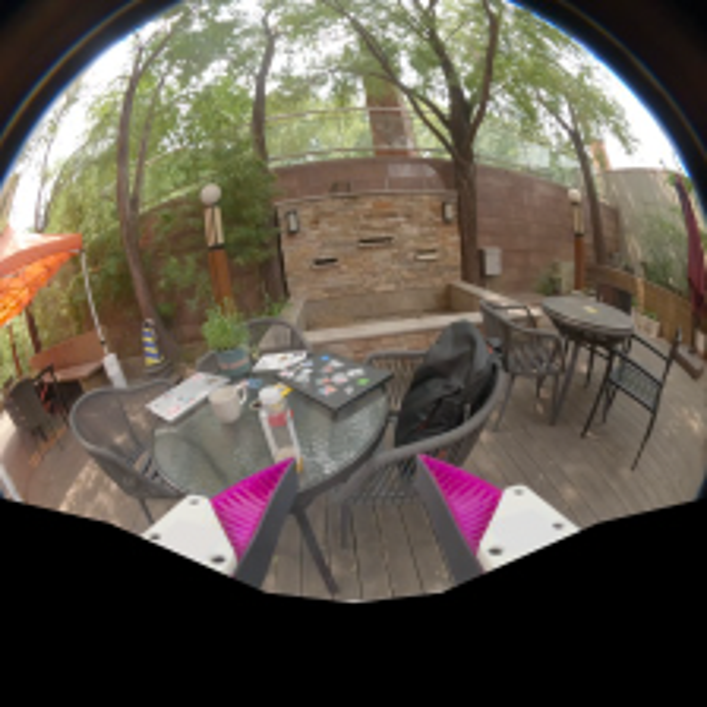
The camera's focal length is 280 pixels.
farther of the wooden deck located at (380, 538) and the flat pale sheet located at (184, 396): the wooden deck
camera depth of the brick building located at (380, 228): 3.53 m
the spot at pixel (358, 231) z distance from camera: 3.51 m
the wooden deck located at (380, 538) ↔ the brick building located at (380, 228) distance: 3.56 m
the spot at pixel (250, 304) depth value: 3.51 m
depth of the spot at pixel (257, 351): 1.09 m
the spot at pixel (257, 194) distance to camera: 2.71 m
